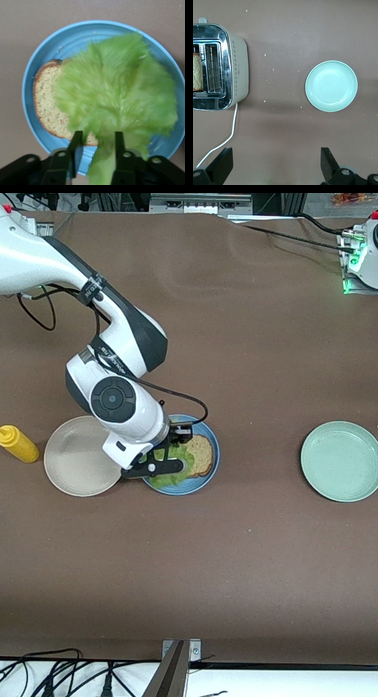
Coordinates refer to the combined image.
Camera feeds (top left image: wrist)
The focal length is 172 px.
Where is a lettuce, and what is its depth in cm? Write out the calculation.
Location: (118, 92)
Edges: (67, 127), (174, 82)
Apparent size = √((174 - 67)² + (127 - 82)²) = 116 px
Actual size ≈ 11.8 cm
Distance = focal length × actual size / apparent size = 172 × 11.8 / 116 = 17.5 cm
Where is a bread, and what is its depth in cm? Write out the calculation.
Location: (48, 106)
Edges: (49, 61), (54, 135)
Apparent size = √((54 - 49)² + (135 - 61)²) = 74 px
Actual size ≈ 10.1 cm
Distance = focal length × actual size / apparent size = 172 × 10.1 / 74 = 23.5 cm
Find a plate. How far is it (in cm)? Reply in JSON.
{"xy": [30, 79], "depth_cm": 22.3}
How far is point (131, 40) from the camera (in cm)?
17.3
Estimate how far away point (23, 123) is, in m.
0.269
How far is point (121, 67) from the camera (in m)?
0.167
